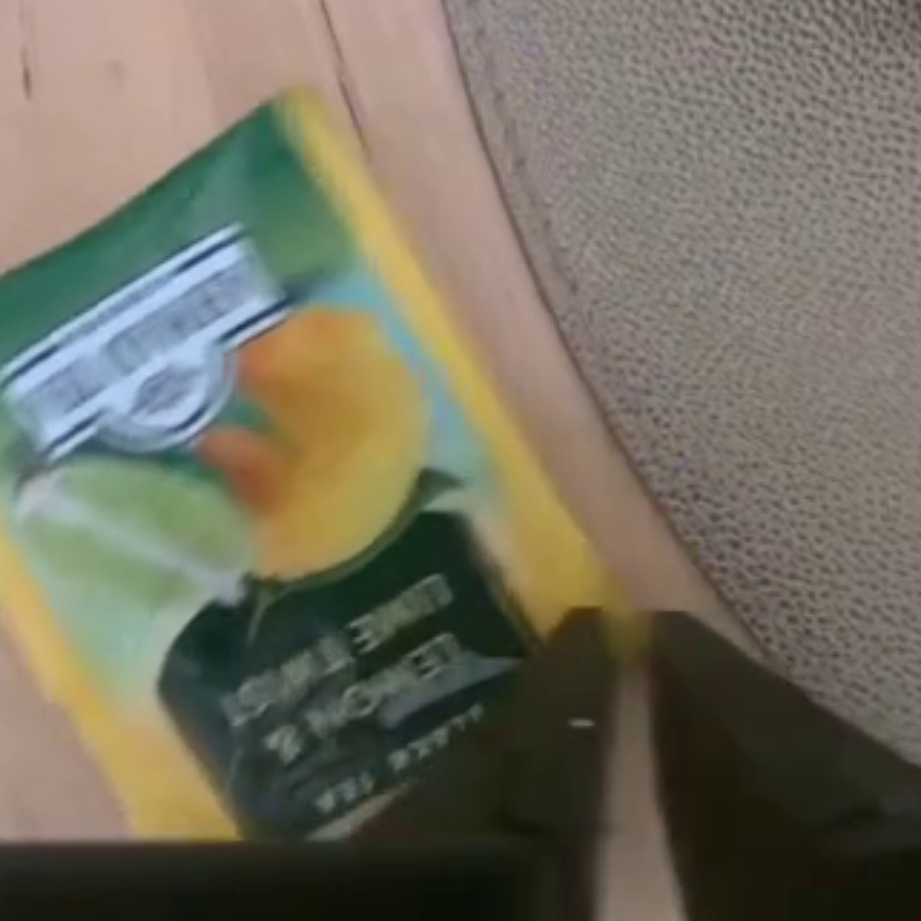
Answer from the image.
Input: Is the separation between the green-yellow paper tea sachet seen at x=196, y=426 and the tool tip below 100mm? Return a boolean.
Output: True
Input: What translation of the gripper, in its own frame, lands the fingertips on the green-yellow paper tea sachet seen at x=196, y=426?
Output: Left by 52mm, up by 24mm, forward by 9mm
